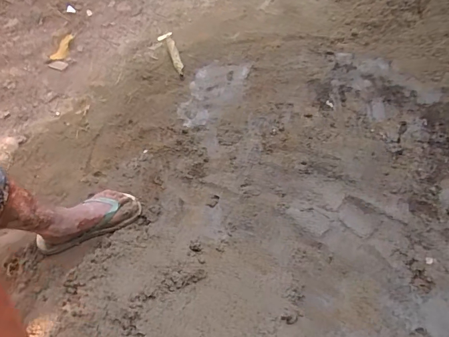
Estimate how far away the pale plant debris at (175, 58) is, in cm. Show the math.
Edges: (168, 37), (182, 75)
Physical size ≈ 14.3 cm
Apparent size = √((182 − 168)² + (75 − 37)²) = 40 px
Focal length ≈ 380 px
Distance from the camera = focal length × physical size ÷ apparent size = 380 × 14.3 ÷ 40 = 135.8 cm
